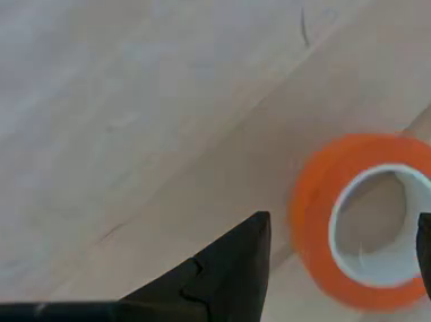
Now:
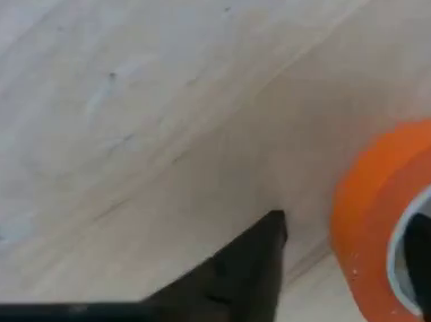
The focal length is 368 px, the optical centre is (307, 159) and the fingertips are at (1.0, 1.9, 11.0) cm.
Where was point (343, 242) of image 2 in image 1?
[297, 230]
